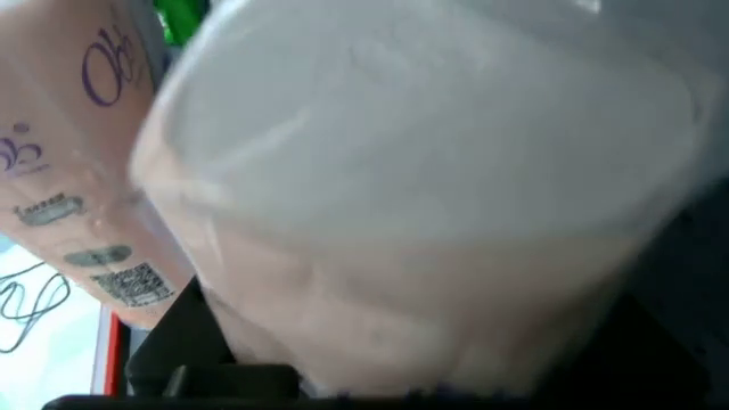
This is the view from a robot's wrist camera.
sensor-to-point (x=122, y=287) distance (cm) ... 18.9
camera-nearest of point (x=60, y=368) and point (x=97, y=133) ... point (x=97, y=133)
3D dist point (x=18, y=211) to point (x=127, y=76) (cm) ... 6.3
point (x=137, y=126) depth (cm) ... 15.6
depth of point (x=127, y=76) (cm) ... 15.0
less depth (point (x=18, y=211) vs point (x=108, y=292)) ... point (x=18, y=211)
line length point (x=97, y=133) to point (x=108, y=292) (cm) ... 9.1
